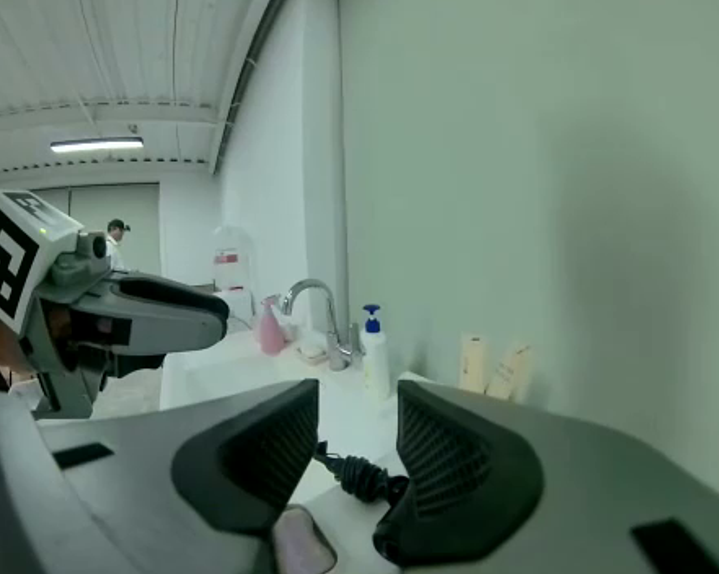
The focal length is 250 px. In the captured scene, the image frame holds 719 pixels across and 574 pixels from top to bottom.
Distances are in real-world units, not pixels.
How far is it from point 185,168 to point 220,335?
5.099 meters

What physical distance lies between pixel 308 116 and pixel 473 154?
2.273 ft

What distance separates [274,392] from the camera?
9.5cm

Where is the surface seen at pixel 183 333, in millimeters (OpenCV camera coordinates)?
(-118, 34, 146)

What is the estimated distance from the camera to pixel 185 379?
668mm

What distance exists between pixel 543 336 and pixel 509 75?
0.569 meters

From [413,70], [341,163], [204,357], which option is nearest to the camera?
[413,70]

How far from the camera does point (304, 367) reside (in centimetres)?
72.7

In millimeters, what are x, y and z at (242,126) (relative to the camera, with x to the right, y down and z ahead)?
(-1124, -1499, 1894)

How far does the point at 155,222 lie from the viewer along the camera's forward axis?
3.475 meters

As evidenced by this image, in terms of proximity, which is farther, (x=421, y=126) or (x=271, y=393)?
(x=421, y=126)

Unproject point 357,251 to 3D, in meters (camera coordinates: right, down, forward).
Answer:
(-0.006, -0.132, 0.922)

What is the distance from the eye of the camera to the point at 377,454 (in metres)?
0.386

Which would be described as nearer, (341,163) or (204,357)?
(204,357)

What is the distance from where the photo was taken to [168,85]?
1633mm

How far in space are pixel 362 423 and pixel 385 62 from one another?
1.062m

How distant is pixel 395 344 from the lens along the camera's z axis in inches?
31.86

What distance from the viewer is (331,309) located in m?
0.658

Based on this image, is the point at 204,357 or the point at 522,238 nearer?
the point at 522,238

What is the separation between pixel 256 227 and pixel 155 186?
12.269 ft

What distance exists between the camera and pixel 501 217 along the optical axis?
477mm

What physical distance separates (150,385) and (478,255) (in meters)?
2.596

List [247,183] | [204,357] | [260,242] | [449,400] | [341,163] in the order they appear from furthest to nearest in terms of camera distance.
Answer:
[247,183], [260,242], [341,163], [204,357], [449,400]
